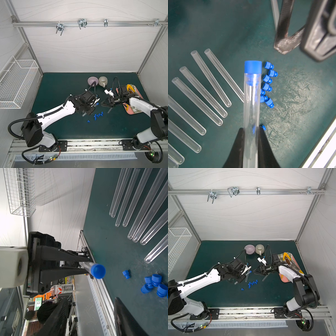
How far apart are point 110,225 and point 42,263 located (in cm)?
29.2

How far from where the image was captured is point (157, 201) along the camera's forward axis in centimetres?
19.0

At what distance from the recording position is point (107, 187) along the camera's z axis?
1.327 feet

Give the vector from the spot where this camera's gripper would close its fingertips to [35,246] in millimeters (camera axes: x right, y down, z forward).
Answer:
(-82, -57, 58)

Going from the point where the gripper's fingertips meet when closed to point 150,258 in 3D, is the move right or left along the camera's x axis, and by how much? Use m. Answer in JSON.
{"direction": "right", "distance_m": 0.142}

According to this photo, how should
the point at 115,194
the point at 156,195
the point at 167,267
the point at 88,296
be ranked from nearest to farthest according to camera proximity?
the point at 167,267, the point at 156,195, the point at 115,194, the point at 88,296

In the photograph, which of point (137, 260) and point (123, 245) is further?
point (123, 245)

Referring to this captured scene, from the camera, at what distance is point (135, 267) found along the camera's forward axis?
23.9cm

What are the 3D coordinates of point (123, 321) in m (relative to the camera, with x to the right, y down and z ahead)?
(0.027, 0.043, 0.062)

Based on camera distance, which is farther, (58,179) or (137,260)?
(58,179)

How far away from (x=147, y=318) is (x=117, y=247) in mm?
188

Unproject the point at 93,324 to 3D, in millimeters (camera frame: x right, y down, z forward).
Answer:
(44, 317, 451)

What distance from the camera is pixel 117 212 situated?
32.7cm

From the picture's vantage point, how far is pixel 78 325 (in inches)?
26.25

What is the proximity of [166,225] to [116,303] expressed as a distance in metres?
0.188

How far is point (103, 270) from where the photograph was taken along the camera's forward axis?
104 mm

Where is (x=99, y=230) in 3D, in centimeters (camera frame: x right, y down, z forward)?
(7.6, -9.7, 45.0)

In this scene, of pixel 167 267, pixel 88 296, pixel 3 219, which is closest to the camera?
pixel 167 267

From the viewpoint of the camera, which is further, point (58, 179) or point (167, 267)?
point (58, 179)

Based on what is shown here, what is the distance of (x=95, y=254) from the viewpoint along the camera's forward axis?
474 mm

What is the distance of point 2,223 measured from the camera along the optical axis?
2.070 ft

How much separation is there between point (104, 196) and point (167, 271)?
37.7 centimetres

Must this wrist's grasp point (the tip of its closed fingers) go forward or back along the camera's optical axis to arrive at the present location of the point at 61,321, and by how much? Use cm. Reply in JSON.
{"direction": "back", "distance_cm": 1.9}

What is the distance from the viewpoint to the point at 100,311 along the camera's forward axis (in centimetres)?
38.7

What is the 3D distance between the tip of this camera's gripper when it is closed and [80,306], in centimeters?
64.0

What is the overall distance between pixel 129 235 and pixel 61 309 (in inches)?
9.84

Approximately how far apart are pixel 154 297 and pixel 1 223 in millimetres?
845
